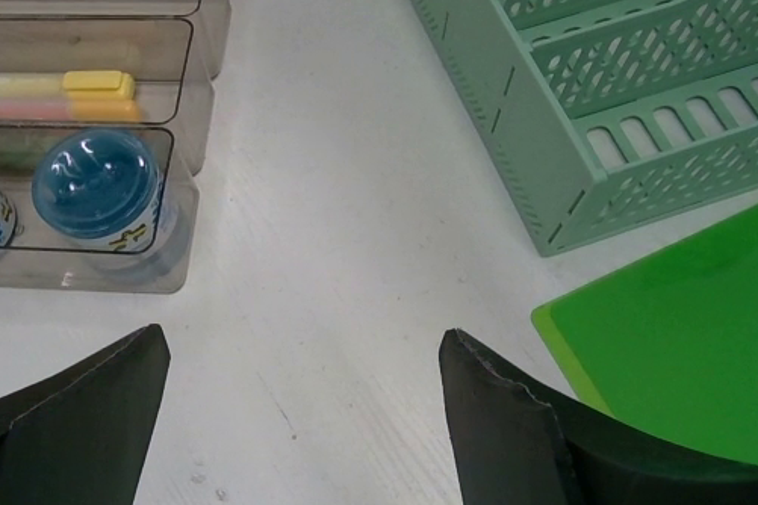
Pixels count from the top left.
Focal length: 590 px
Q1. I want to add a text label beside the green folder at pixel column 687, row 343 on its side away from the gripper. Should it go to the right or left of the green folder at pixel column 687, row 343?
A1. right

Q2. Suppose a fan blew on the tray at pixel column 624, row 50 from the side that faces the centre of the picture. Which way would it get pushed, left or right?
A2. right

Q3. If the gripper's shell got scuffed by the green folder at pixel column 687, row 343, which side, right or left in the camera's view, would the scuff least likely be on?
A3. left

